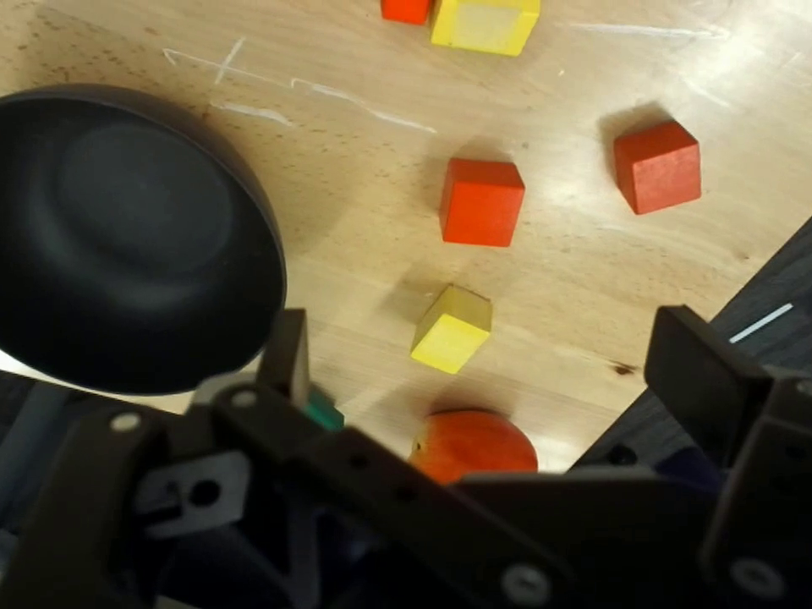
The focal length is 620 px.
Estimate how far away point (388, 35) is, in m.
0.300
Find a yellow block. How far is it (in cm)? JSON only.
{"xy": [455, 324], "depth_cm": 36.5}
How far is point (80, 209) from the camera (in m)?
0.350
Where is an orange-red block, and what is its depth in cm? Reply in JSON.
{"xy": [658, 155], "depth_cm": 30.9}
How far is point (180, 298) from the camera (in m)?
0.376
